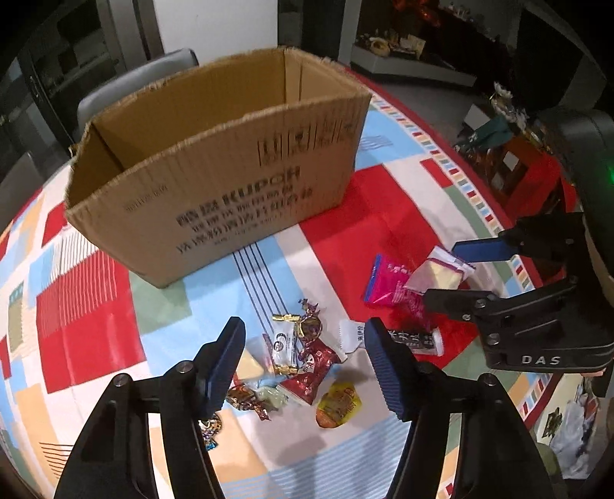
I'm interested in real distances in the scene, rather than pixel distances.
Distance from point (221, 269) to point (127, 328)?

13.5 centimeters.

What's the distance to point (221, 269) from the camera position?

23.9 centimeters.

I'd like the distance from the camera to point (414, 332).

20.8 centimeters.

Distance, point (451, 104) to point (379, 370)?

301.5 centimeters.

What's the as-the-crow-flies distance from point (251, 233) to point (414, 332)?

18.9 centimeters.

